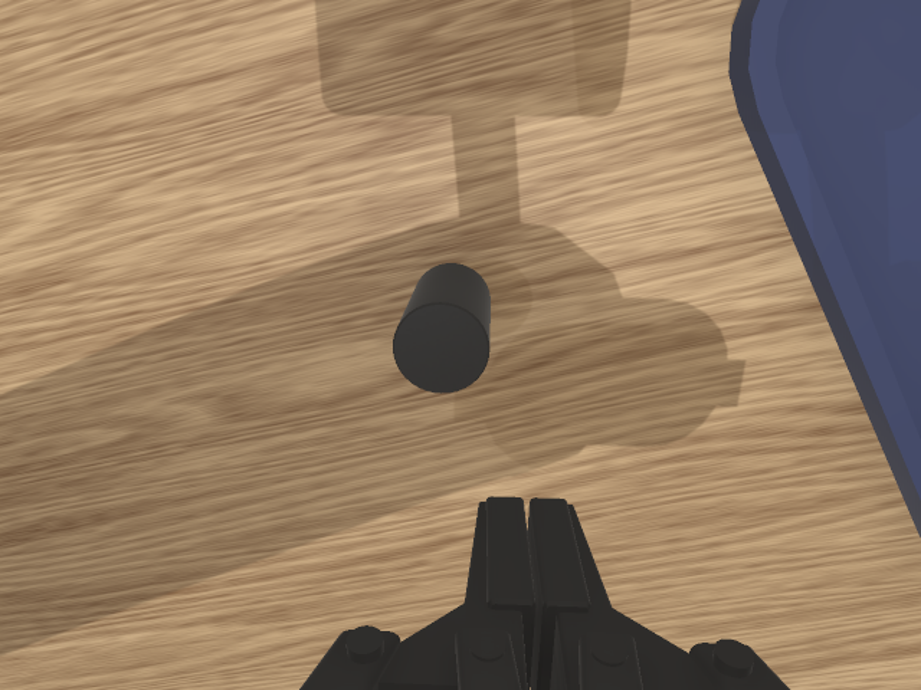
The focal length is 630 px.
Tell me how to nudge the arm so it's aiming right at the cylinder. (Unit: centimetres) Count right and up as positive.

[-1.6, 3.3]

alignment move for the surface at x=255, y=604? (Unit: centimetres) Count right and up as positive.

[-8.2, -7.7]

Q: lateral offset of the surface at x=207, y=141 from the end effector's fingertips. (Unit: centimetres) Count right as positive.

-7.7

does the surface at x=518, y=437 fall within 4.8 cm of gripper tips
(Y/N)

N

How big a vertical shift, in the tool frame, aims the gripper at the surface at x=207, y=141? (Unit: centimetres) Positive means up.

7.0

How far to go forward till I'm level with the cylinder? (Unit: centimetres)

3.0

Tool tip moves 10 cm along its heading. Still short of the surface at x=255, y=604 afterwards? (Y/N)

N

